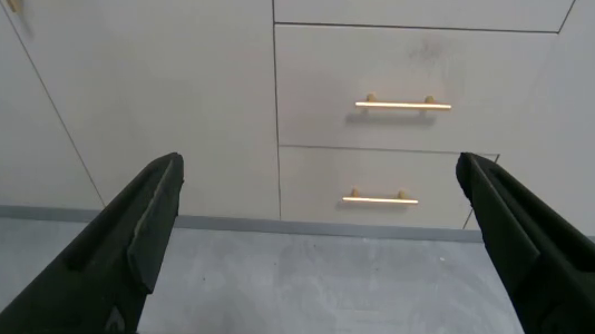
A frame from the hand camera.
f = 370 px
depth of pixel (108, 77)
Somewhere near 62.0 cm.

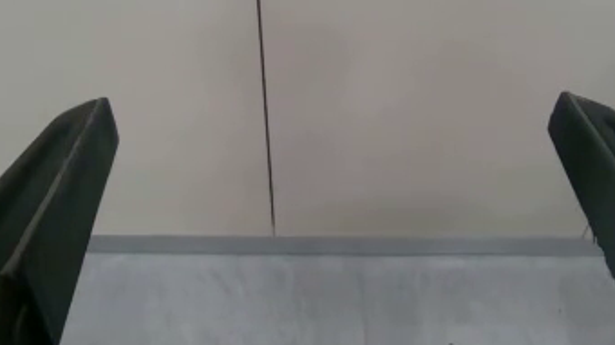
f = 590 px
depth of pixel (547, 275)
Somewhere near 88.4 cm.

